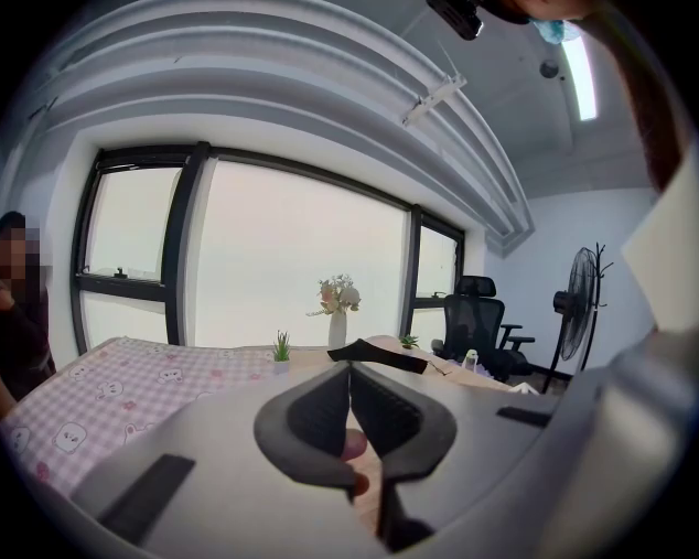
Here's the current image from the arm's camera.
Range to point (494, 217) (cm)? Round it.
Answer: 166 centimetres
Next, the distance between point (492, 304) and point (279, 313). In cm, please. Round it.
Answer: 165 centimetres
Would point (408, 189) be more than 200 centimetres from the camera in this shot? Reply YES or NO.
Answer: NO
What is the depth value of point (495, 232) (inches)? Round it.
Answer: 74 inches
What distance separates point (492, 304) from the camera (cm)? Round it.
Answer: 114 centimetres
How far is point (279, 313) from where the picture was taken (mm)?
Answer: 1021 millimetres
